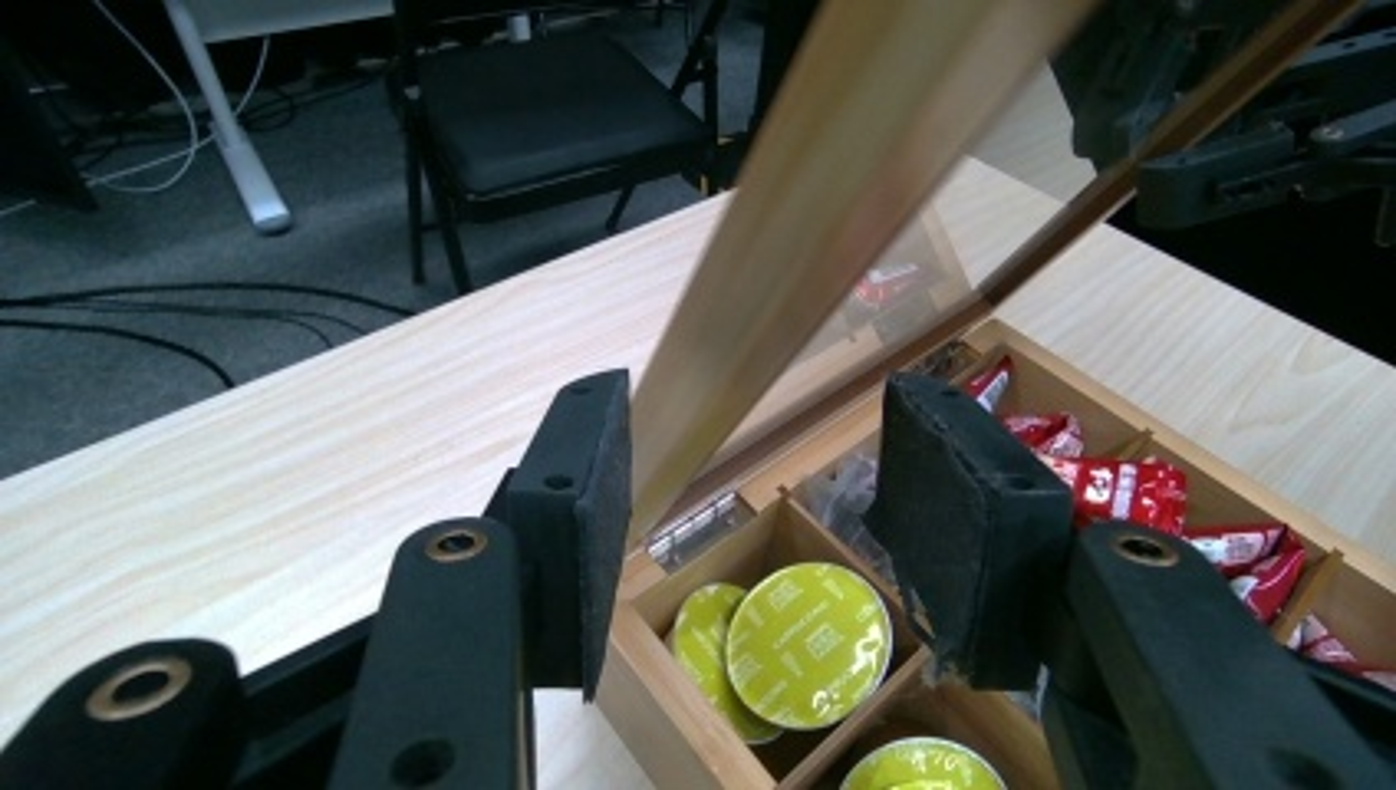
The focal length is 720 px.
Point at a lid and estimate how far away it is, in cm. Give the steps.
Pixel: (811, 627)
Edges: (748, 705), (866, 586)
Span in the image = √((866 - 748)² + (705 - 586)²) = 168 px
Real span ≈ 5.2 cm
Distance = focal length × real span / span in the image = 720 × 5.2 / 168 = 22.3 cm
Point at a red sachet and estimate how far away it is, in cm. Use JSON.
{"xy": [1130, 492], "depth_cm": 24.2}
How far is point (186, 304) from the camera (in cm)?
130.7
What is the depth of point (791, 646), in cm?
22.3
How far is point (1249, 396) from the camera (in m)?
0.410
